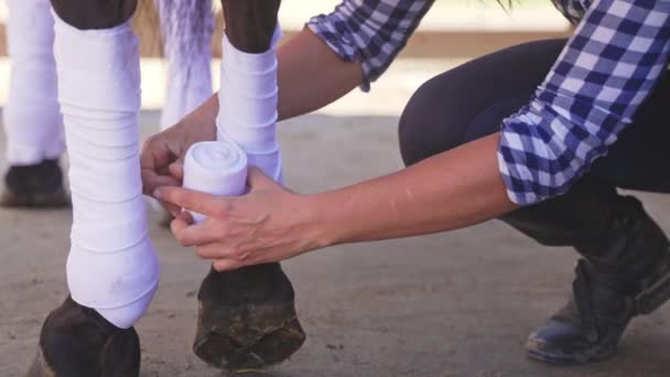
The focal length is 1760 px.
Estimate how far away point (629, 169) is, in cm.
203.5
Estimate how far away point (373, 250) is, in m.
2.621
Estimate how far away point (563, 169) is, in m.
1.815
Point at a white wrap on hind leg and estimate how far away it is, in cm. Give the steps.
Location: (105, 173)
Endpoints: (94, 30), (118, 325)
Span in pixels = sqrt((118 - 94)**2 + (325 - 30)**2) = 296 px
Physical span ~ 30.0 cm
Distance = focal length * physical span / span in pixels = 1760 * 30.0 / 296 = 178.4 cm
